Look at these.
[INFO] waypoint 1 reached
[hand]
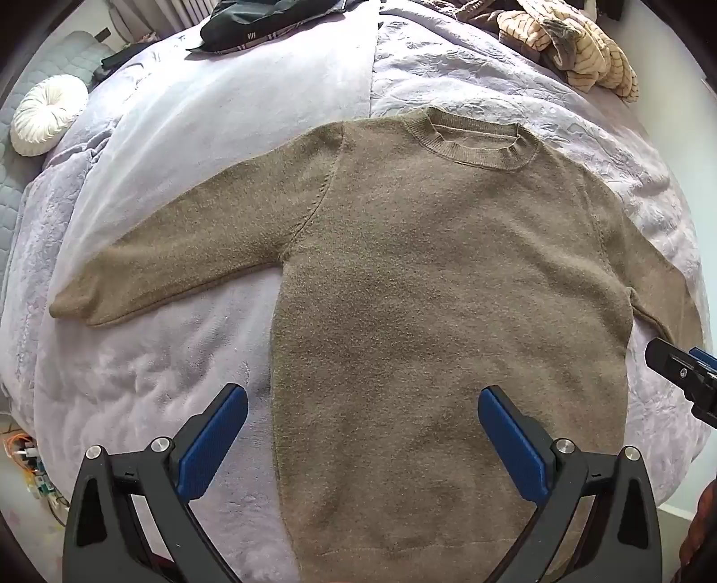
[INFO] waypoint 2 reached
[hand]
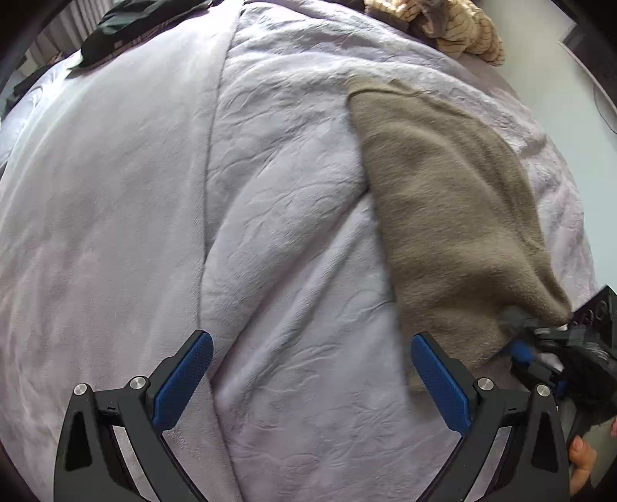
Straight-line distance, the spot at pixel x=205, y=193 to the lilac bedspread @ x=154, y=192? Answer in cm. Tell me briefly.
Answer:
Best guess: 5.1 centimeters.
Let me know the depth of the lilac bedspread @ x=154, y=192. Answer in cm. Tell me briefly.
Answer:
That's 16.8 centimeters.
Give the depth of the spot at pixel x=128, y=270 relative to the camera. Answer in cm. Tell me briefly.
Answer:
Depth: 15.3 centimeters.
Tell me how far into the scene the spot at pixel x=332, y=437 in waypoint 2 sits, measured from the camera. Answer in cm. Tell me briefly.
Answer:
That's 14.9 centimeters.
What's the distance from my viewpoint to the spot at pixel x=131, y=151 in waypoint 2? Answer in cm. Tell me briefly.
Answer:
Around 17.5 centimeters.
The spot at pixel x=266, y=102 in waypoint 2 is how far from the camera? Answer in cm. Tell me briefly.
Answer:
Somewhere near 19.6 centimeters.
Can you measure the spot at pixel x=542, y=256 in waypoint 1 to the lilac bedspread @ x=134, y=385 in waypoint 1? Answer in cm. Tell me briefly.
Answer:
I'd say 46.3 centimeters.
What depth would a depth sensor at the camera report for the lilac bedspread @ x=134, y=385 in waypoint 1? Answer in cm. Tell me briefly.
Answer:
22.7 centimeters, roughly.
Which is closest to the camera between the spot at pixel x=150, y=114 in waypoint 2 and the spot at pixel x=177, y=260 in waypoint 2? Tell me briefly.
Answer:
Should be the spot at pixel x=177, y=260 in waypoint 2.
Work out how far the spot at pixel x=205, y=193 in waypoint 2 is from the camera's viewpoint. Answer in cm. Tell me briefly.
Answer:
I'd say 17.5 centimeters.
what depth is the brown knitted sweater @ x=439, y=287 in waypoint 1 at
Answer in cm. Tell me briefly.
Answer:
Depth: 23.8 centimeters.
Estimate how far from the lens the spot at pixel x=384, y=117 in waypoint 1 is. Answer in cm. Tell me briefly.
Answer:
Approximately 27.0 centimeters.
